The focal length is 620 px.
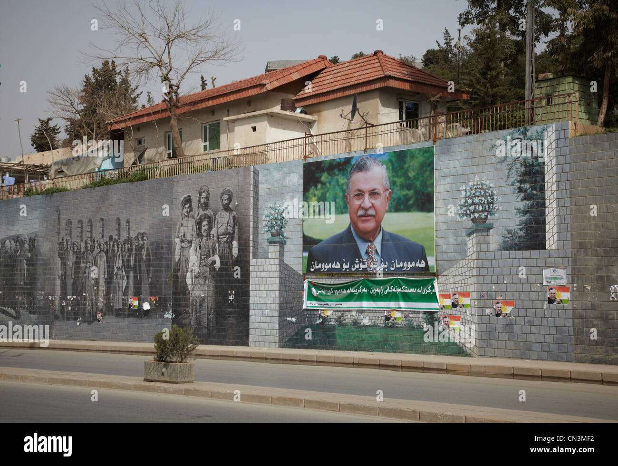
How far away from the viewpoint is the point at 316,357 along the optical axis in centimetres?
1880

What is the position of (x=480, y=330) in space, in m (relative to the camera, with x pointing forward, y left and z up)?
(17.20, -4.79, -2.73)

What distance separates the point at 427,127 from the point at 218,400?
1276 cm

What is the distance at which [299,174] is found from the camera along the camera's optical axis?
21.9m

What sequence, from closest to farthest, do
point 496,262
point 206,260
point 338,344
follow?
1. point 496,262
2. point 338,344
3. point 206,260

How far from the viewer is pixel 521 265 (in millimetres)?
16641

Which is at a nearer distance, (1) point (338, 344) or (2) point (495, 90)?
(1) point (338, 344)

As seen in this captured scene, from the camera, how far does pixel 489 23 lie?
3306 centimetres

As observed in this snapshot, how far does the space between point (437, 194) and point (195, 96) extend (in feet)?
62.4

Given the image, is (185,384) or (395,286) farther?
(395,286)

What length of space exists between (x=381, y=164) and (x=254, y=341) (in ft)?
25.8

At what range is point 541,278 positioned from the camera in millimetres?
16297

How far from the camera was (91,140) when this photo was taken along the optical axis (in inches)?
2014

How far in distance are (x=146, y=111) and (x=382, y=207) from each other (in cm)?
1940

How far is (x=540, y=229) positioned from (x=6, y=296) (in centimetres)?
2805

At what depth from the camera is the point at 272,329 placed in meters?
21.8

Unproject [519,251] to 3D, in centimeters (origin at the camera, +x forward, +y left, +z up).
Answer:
(1670, -572, -51)

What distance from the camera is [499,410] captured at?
28.9ft

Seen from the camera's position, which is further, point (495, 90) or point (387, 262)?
point (495, 90)

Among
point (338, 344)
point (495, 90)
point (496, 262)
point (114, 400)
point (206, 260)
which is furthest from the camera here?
point (495, 90)

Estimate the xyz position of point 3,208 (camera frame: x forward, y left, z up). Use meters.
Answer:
(33.97, 16.85, 1.35)

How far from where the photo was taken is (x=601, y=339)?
1528 cm

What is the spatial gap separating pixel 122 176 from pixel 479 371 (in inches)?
788
